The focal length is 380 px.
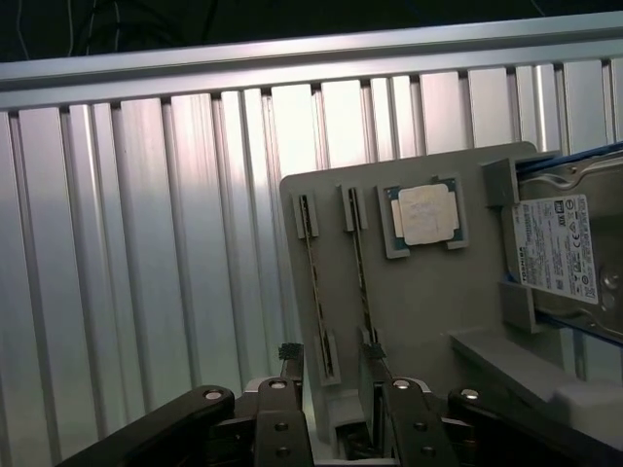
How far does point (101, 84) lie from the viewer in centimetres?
30.1

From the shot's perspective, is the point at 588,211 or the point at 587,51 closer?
the point at 588,211

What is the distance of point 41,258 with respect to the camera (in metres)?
0.30

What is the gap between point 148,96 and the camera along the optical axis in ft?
0.99

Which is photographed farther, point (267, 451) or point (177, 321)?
point (177, 321)

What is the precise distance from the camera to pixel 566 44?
1.021 ft

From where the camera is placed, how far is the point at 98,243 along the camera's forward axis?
0.994 ft

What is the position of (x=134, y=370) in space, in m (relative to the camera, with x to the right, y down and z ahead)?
(-0.141, 0.106, 0.305)

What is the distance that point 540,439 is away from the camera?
8.2cm

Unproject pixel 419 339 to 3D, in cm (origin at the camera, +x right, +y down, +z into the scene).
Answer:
(8.6, 8.0, 30.2)

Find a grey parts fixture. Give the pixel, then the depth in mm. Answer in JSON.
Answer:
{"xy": [428, 302], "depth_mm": 302}

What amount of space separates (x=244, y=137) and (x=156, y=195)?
84 mm

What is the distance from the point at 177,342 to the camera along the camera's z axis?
30.6cm

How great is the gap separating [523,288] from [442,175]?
0.328 feet

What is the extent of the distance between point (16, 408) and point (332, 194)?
305 mm

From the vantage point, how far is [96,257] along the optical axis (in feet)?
0.99

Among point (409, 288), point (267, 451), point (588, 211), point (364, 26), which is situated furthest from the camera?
point (364, 26)

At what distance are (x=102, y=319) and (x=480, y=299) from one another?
302mm
